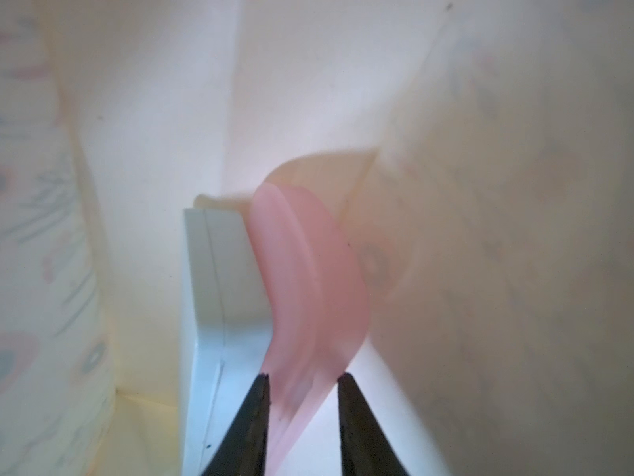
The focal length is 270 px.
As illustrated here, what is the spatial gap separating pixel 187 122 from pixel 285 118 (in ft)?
0.123

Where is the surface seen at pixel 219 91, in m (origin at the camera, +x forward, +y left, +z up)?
(0.085, 0.032, 0.044)

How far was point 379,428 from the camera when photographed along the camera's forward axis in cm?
7.1

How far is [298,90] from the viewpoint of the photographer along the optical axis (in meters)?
0.080

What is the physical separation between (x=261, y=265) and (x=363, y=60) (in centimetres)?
8.0

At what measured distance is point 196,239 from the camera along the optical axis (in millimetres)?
107

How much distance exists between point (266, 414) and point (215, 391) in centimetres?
3.6

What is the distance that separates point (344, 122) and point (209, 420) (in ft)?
0.401

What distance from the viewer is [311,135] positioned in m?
0.091

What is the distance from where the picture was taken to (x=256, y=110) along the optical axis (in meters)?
0.088

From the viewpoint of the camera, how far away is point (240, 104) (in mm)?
87

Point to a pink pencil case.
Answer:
(312, 279)

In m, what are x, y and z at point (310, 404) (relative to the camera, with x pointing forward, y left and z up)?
(0.118, 0.003, -0.069)

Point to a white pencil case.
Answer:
(217, 267)

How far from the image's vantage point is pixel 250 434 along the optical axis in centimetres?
6.7

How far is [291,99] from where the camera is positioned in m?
0.082
